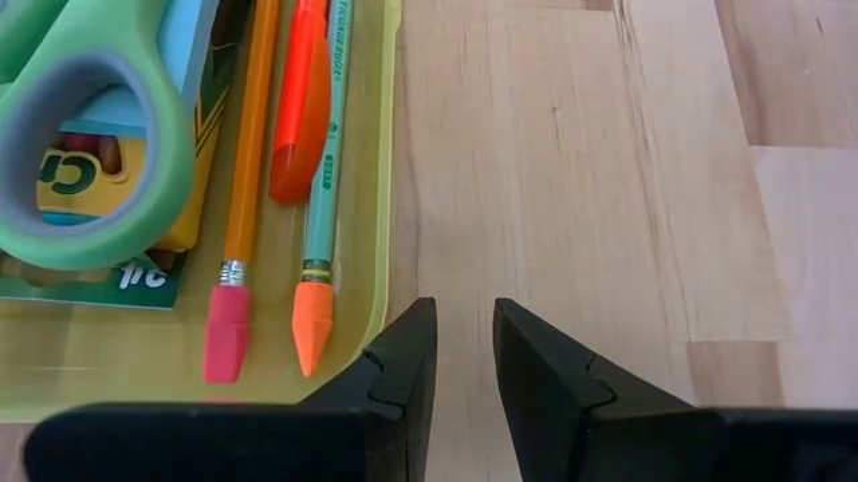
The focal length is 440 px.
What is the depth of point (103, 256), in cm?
8.5
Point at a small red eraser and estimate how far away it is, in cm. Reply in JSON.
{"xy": [228, 328], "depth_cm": 11.0}
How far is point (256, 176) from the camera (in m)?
0.125
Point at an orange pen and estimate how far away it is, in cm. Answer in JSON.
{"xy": [304, 93], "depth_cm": 12.2}
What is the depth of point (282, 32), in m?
0.140
